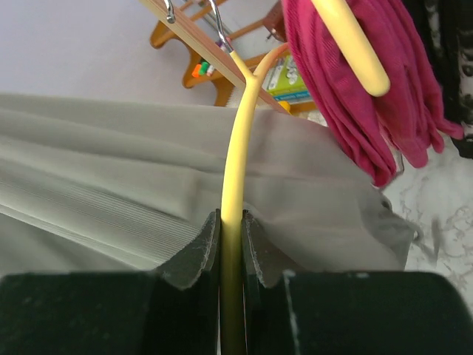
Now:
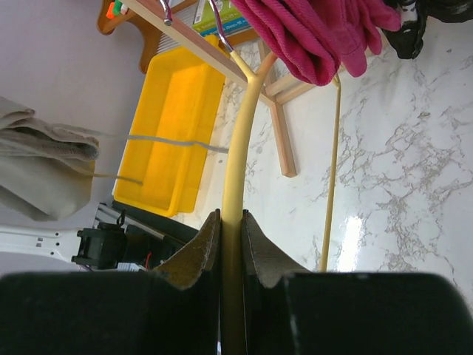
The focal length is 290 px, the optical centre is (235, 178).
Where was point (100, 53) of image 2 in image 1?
[179, 102]
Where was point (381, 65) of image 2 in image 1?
[444, 150]
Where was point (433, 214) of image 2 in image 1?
out of view
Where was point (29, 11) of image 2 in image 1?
[132, 67]
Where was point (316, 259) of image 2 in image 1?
hidden
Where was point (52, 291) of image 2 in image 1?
on the gripper
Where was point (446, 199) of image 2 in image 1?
out of view
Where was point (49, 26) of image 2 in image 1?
[143, 79]
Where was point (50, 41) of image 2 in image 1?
[142, 90]
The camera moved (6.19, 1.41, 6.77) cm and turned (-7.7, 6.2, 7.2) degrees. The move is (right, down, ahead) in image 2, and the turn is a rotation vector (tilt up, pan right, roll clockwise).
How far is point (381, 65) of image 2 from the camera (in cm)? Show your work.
In image 1: (444, 150)
Lens distortion: small
Corrected for the turn = (444, 150) rotated by (7.7, -6.2, -7.2) degrees = (397, 90)
Parallax in y = 90 - 65 = 25 px
Pixels from centre = 90 - 178 = -88 px
Depth = (focal length × move down - pixels from centre × move ahead) / parallax = (290 × 1.41 - (-88) × 6.77) / 25 = (408.9 - (-595.76)) / 25 = 1004.66 / 25 = 40.2 cm
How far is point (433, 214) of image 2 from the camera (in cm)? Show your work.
In image 1: out of view, so can't triangulate
Estimated depth ≈ 31.7 cm
